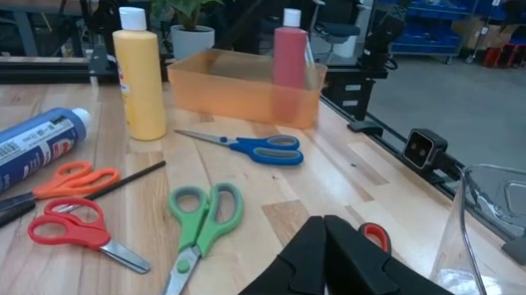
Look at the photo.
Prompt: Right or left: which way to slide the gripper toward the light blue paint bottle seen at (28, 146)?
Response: left

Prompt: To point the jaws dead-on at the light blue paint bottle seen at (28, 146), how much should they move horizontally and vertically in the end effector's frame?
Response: 290 millimeters to the left, then 33 millimeters down

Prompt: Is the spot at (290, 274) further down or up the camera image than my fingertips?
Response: down

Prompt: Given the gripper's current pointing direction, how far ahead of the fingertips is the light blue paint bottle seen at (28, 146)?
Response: about 222 millimeters

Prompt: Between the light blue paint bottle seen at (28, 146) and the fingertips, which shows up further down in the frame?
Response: the fingertips

